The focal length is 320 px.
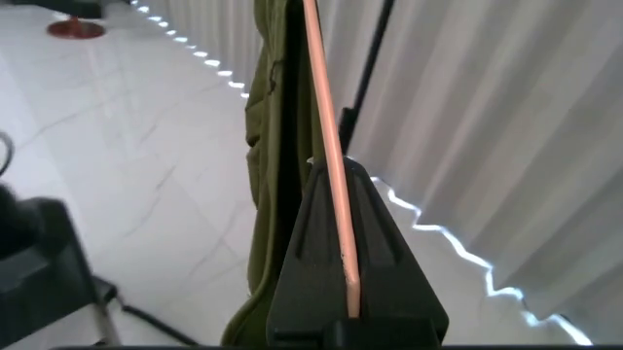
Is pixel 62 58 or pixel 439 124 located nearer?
pixel 439 124

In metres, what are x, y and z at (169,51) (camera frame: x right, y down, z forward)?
(-1.125, -1.004, 2.525)

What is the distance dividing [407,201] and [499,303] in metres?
0.598

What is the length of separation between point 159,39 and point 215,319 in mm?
2499

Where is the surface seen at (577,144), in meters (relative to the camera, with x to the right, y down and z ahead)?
(0.863, -0.098, 0.992)

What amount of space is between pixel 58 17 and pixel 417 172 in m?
3.292

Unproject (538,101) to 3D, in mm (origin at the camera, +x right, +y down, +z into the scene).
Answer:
(768, -245, 1035)

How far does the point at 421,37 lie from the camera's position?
1.259 metres

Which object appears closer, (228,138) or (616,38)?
(616,38)

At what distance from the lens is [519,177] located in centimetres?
116.4

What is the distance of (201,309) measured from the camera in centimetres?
108.3

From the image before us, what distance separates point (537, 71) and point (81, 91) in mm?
2390

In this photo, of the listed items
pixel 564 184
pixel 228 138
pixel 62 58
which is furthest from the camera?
pixel 62 58

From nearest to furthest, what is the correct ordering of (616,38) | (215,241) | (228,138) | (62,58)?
(616,38)
(215,241)
(228,138)
(62,58)

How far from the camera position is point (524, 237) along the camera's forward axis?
1231 mm

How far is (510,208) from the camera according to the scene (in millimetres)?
1233

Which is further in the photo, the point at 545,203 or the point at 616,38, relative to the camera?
the point at 545,203

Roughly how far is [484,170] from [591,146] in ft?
1.172

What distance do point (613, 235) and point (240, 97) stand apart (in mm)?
1977

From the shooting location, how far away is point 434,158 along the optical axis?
143.0 cm

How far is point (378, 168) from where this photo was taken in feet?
5.596

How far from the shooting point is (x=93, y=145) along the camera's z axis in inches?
63.74

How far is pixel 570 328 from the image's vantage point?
1238mm
